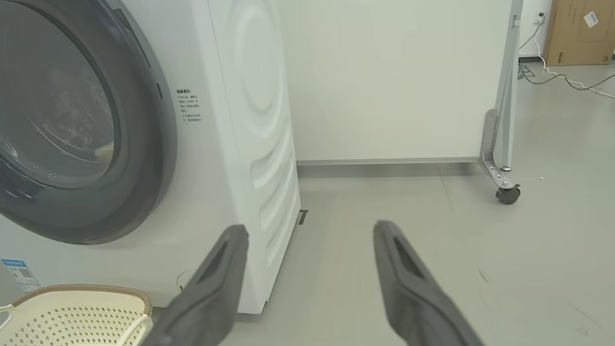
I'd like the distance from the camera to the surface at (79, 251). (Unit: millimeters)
It's 688 millimeters away.
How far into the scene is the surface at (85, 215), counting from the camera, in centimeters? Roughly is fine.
Its depth is about 59 centimeters.
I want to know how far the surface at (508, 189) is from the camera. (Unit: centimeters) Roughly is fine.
The surface at (508, 189) sits about 101 centimeters away.
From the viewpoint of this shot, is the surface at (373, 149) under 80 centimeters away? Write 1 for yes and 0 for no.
0
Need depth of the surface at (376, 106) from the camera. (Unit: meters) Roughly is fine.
1.14 meters.
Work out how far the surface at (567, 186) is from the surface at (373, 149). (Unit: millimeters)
About 618 millimeters apart.
